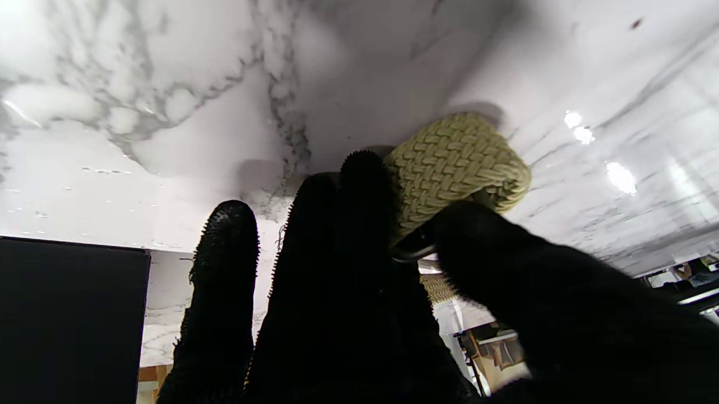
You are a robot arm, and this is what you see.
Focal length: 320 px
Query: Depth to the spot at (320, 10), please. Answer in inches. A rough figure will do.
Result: That's 3 in.
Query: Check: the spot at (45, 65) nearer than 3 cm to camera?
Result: no
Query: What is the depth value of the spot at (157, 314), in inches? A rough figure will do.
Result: I'd estimate 10 in.
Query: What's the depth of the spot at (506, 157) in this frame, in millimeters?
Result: I'd estimate 98 mm.
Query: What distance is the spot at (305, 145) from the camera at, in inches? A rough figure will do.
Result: Maybe 5 in.
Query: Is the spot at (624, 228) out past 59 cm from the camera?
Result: no
